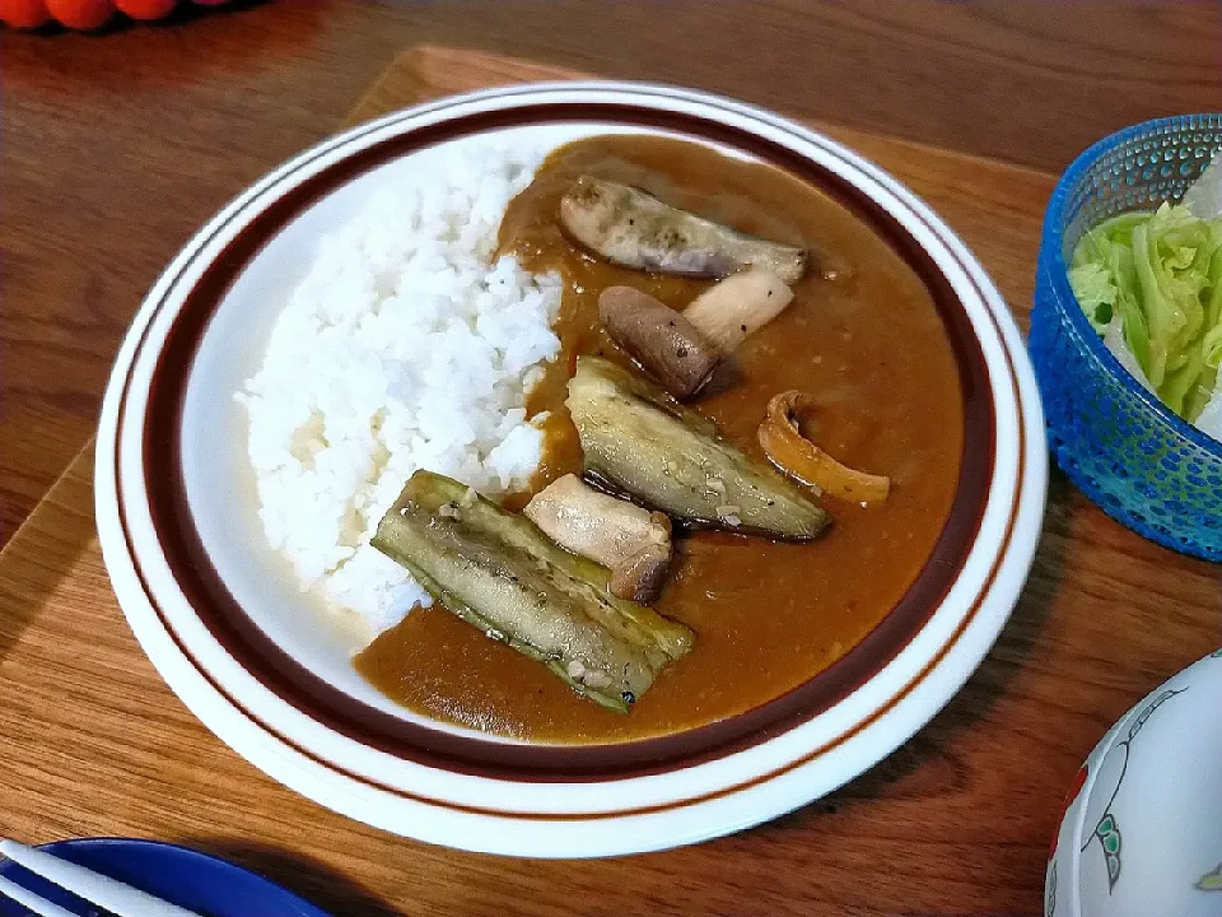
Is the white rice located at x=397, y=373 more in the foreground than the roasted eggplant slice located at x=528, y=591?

No

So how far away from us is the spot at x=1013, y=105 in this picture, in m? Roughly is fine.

About 0.48 m

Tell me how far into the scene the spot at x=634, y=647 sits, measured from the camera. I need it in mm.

About 295 mm

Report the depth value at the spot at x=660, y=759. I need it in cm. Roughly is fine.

About 27 cm

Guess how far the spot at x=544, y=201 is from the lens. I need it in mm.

About 396 mm

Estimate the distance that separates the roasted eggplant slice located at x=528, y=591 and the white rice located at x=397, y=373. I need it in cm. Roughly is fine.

About 9 cm

